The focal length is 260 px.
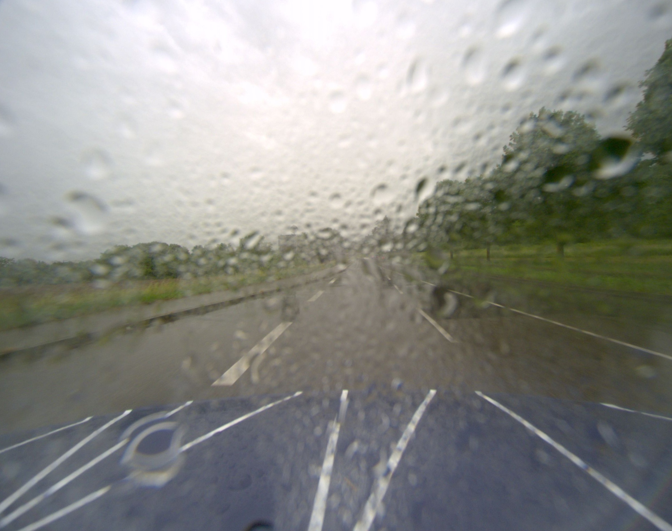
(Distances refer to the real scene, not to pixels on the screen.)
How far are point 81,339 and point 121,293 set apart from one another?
547 centimetres

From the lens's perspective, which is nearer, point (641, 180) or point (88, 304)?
point (88, 304)

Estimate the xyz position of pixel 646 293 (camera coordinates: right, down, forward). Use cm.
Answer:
(1003, 89, 800)

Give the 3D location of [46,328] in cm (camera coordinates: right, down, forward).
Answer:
(-732, 160, 693)

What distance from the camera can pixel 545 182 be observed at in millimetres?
16372

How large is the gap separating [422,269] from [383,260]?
40.4 ft

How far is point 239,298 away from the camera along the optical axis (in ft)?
35.2

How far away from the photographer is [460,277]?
20.1 meters

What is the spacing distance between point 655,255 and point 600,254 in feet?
18.0

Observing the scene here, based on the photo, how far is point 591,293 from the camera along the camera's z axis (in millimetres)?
9511

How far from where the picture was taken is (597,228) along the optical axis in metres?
15.7

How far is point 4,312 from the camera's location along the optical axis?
737 cm

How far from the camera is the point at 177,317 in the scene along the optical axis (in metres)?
7.89

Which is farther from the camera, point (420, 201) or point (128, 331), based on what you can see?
point (420, 201)

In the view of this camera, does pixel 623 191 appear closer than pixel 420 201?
Yes

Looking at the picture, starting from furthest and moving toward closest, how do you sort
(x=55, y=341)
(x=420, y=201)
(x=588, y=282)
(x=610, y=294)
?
(x=420, y=201) > (x=588, y=282) > (x=610, y=294) > (x=55, y=341)

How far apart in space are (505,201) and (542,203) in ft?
11.9

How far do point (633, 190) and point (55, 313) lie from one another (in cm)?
2629

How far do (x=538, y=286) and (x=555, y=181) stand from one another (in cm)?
918

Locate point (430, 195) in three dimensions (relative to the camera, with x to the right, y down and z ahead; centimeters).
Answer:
(1404, -1042, 3762)

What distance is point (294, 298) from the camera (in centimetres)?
1063

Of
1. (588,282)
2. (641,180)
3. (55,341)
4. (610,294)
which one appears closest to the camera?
(55,341)

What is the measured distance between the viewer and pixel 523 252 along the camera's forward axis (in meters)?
34.2
